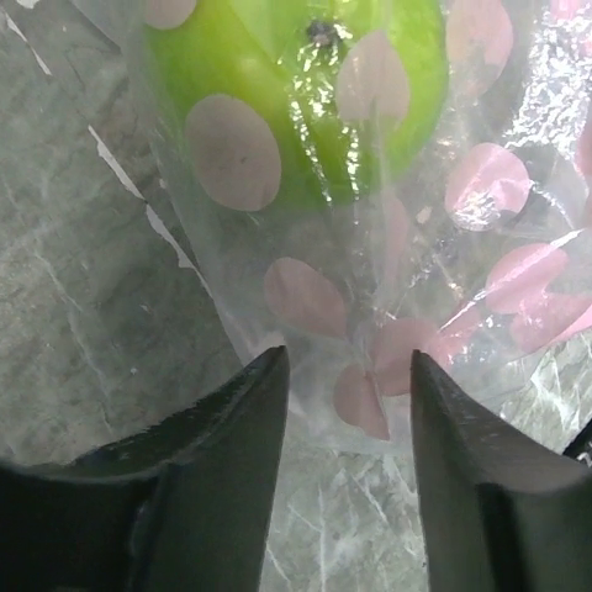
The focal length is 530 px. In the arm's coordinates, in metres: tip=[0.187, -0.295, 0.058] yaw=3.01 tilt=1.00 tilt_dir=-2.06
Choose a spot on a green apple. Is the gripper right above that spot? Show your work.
Green apple: pixel (258, 52)
Where the gripper would land: (349, 361)
Offset right in the image ≈ -0.035 m
Offset up in the image ≈ 0.066 m
Image right, in the arm's axes = (cos(yaw), sin(yaw)) = (cos(3.01), sin(3.01)) = (-0.991, 0.131)
Image up, in the arm's axes = (-sin(yaw), cos(yaw)) = (-0.131, -0.991)
Move = offset right × image right + offset up × image up = -0.035 × (-0.991, 0.131) + 0.066 × (-0.131, -0.991) = (0.026, -0.070) m
New position = tip + move = (0.187, -0.295) + (0.026, -0.070) = (0.213, -0.365) m
Length of the move = √(0.026² + (-0.070)²) = 0.075 m
Lined up (within 0.02 m)? 0.075 ≥ 0.02, so no
